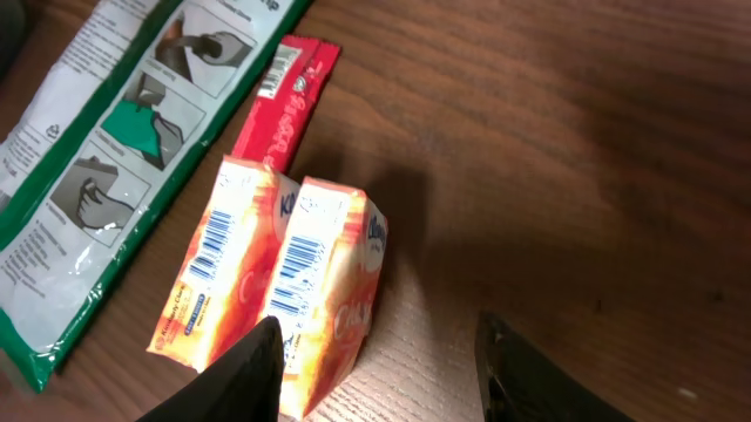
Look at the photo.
fingers to the green packet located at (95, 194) how far
(Unit: mm) Digits only.
Answer: 182
